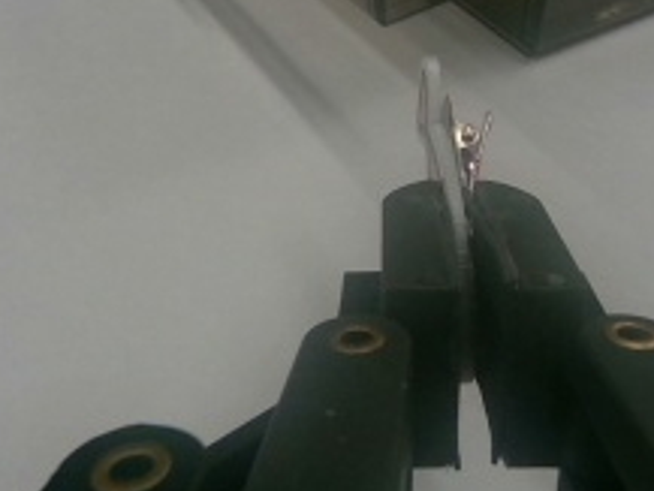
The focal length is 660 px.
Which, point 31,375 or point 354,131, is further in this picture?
point 354,131

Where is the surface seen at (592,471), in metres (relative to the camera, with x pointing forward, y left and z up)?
(0.067, -0.029, -0.024)

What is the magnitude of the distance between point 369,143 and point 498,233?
11.4 cm

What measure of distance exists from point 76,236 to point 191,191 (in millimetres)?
31

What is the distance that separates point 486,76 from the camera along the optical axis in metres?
0.218

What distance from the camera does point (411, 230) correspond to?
0.093 meters

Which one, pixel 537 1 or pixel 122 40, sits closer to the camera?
pixel 537 1

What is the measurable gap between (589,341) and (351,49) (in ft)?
0.598

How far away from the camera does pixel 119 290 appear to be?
0.168 meters

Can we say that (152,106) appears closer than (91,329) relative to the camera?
No

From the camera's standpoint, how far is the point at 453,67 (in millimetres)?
222

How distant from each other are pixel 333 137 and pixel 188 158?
43 millimetres

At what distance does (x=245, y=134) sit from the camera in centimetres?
20.4

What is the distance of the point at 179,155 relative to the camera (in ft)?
0.653

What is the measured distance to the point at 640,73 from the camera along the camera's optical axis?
216 millimetres

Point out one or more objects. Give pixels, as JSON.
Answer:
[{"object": "small white card", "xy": [429, 134]}]

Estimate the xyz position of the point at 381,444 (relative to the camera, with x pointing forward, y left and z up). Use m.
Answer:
(0.058, -0.005, -0.018)

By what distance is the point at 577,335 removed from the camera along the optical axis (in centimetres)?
7.2
